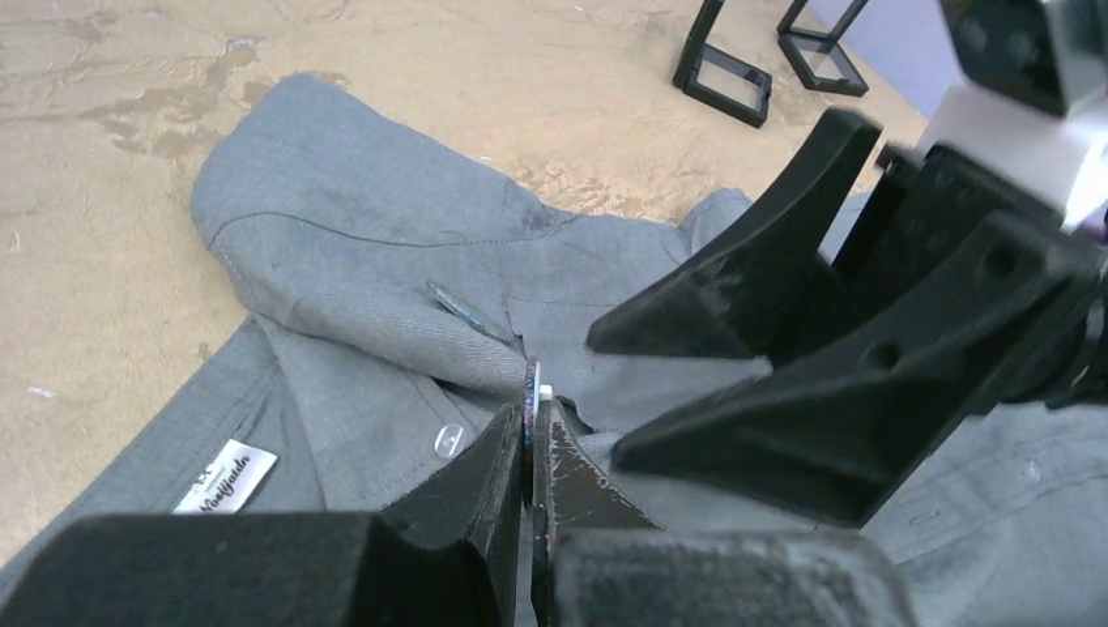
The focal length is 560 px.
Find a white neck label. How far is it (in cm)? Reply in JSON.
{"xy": [221, 490], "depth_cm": 20.7}
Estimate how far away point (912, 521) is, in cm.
28.7
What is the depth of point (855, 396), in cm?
15.7
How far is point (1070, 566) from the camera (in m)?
0.301
